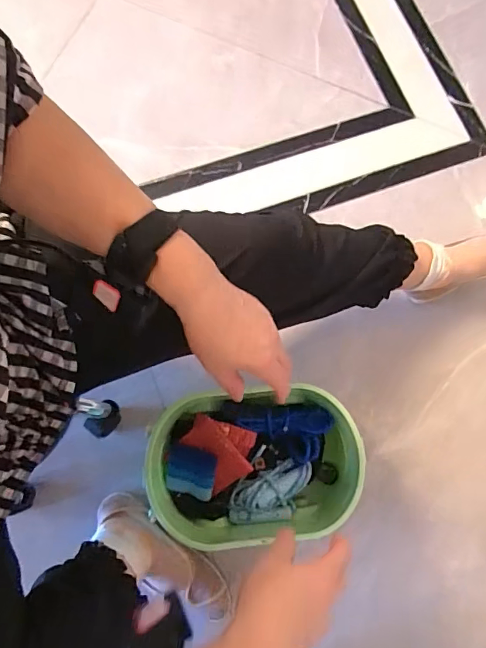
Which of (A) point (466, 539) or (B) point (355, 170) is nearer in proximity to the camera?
(A) point (466, 539)

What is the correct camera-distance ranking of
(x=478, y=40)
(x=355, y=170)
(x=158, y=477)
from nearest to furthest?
(x=158, y=477), (x=355, y=170), (x=478, y=40)

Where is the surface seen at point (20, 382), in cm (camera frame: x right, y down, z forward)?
(-21.3, 5.6, 42.9)

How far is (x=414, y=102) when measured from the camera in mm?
948

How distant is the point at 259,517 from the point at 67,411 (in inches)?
13.38

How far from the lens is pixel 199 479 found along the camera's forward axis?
668 mm

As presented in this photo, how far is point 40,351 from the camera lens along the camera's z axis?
43.7 cm

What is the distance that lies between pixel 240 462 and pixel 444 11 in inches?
42.99

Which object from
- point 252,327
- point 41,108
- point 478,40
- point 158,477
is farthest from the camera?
point 478,40

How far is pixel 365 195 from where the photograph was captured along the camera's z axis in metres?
0.892

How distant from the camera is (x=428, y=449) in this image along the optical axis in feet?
2.525

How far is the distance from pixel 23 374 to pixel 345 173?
0.720m

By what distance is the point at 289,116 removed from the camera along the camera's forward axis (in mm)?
914

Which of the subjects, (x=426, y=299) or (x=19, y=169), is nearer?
(x=19, y=169)

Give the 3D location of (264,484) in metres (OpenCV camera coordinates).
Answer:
(0.032, 0.238, 0.662)

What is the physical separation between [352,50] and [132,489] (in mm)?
978

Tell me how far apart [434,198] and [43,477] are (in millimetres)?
880

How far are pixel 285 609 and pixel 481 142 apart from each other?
95.8 centimetres

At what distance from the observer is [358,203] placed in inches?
34.88

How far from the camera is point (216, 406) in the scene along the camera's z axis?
2.321 ft

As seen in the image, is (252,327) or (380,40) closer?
(252,327)

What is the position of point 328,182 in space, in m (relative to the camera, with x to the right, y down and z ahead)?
(0.171, -0.283, 0.895)

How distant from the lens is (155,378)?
2.549ft
